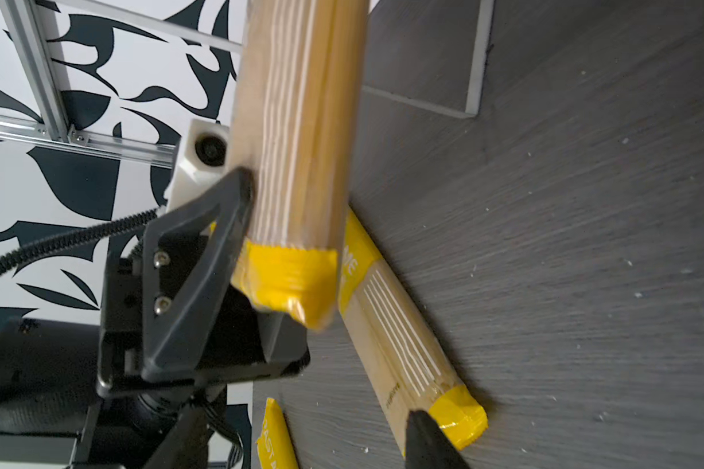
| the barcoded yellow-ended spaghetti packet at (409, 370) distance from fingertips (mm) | 227 |
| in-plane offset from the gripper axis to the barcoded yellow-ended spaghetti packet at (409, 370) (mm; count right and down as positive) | [78, 150] |
